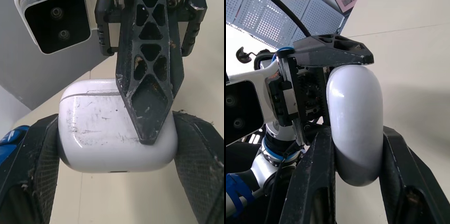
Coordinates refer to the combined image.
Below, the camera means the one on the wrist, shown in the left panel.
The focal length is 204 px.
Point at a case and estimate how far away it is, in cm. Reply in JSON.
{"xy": [93, 130], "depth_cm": 8.3}
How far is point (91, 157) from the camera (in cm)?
8.0
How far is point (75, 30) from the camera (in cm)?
14.5
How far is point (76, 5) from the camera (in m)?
0.133
